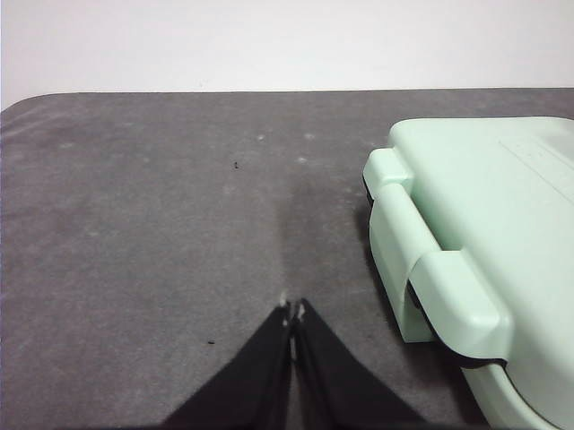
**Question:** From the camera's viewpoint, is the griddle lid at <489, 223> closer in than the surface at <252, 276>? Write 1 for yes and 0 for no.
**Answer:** 1

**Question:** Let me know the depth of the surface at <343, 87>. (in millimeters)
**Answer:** Looks like 689 mm.

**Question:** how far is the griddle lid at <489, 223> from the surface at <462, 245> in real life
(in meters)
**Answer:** Just about 0.019 m.

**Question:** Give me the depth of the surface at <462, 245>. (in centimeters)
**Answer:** The depth is 20.9 cm.

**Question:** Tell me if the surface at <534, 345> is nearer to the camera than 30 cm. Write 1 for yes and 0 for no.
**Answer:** 1

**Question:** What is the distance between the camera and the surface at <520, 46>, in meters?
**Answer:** I'd estimate 0.676 m.

